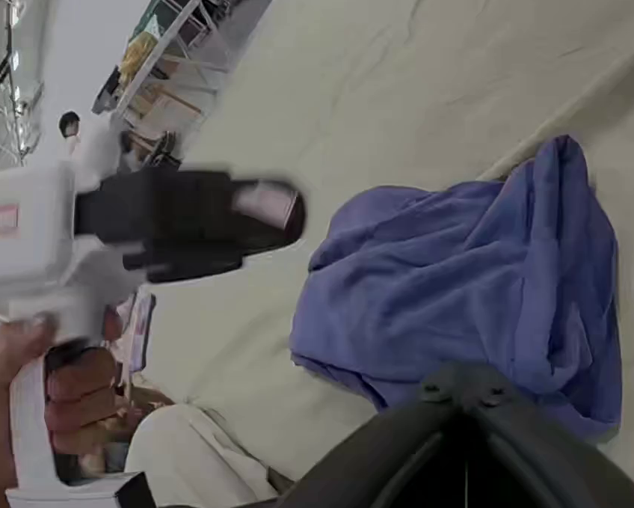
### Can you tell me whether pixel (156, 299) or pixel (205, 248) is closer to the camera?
Pixel (205, 248)

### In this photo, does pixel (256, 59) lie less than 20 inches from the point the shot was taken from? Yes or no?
No

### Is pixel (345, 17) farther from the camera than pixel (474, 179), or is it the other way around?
Pixel (345, 17)

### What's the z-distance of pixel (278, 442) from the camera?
16 inches

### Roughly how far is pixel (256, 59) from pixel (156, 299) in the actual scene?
27 inches

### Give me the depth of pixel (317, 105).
25 inches

